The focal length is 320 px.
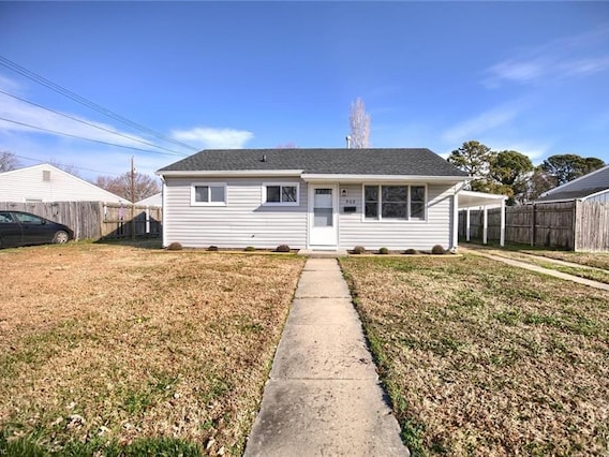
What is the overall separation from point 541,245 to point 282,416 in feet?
52.2

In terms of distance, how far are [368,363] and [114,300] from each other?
13.8 feet

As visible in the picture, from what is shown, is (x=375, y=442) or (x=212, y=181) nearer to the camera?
(x=375, y=442)

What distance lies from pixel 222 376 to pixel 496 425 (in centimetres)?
213

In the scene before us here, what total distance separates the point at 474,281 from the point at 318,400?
18.3 feet

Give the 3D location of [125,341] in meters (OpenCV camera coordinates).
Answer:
(-1.96, 1.25, 3.54)

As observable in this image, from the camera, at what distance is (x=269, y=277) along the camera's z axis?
23.0 ft

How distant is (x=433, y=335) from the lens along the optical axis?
3684 millimetres

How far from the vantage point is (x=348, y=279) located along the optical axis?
6.84 m

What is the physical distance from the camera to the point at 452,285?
20.5ft

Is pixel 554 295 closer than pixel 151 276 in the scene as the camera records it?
Yes

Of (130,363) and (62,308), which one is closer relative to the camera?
(130,363)

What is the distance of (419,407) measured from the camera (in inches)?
90.8

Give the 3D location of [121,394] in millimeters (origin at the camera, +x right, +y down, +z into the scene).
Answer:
(-1421, 1291, 2506)

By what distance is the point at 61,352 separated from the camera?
3260mm

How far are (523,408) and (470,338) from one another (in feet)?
4.44

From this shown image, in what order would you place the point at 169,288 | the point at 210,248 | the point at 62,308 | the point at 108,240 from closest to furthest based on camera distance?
1. the point at 62,308
2. the point at 169,288
3. the point at 210,248
4. the point at 108,240

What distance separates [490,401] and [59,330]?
4587mm

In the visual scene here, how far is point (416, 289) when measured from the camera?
591 cm

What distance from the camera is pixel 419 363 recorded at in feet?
9.82

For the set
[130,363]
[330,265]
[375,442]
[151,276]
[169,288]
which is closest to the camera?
[375,442]

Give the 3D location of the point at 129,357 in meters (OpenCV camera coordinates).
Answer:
(-1.71, 1.26, 3.14)

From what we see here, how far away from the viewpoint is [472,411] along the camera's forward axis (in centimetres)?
225
